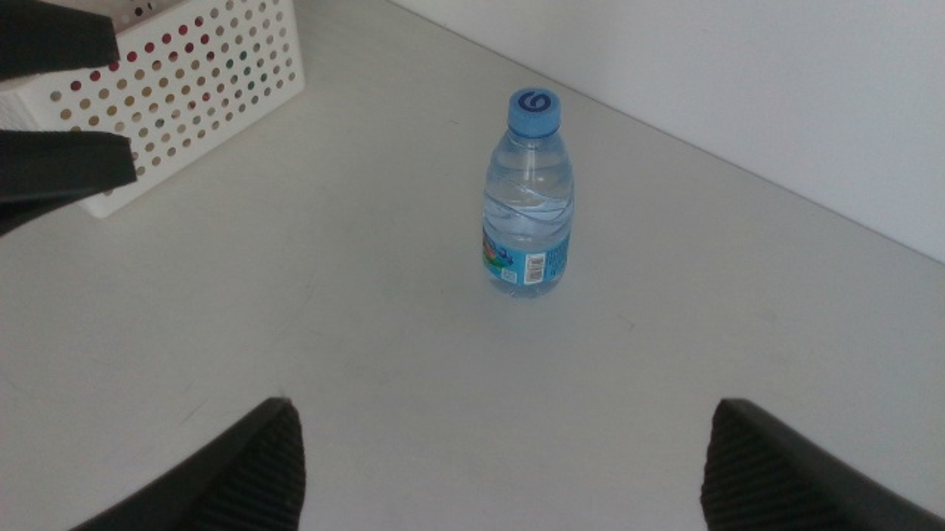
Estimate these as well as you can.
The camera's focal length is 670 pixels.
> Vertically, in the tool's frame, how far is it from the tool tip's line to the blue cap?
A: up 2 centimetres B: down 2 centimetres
A: up 2 centimetres
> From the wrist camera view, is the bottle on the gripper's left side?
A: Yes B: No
B: No
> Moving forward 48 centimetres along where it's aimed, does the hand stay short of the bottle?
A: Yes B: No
B: No
